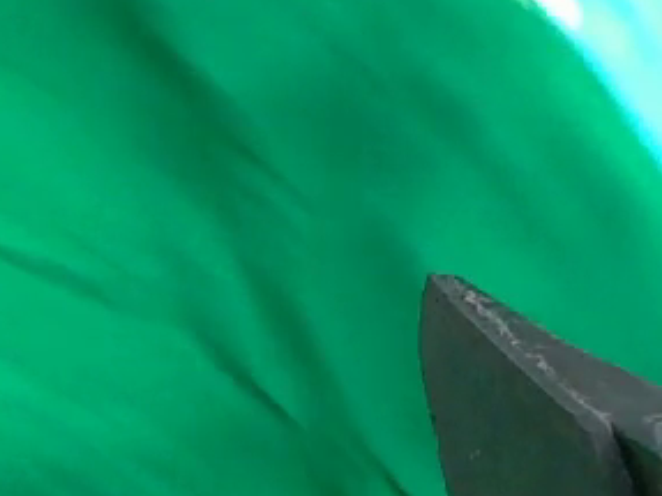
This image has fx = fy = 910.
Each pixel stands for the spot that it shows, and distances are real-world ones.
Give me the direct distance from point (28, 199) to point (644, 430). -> roughly 0.297 metres
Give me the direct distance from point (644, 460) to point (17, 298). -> roughly 0.297 metres
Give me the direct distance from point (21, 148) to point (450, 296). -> roughly 0.254 metres
